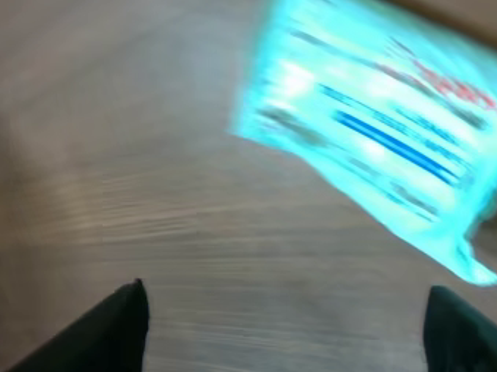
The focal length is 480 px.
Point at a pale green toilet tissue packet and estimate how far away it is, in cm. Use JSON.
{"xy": [418, 117], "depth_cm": 16.1}
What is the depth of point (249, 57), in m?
0.232
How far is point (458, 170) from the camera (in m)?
0.158
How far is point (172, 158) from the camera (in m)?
0.273
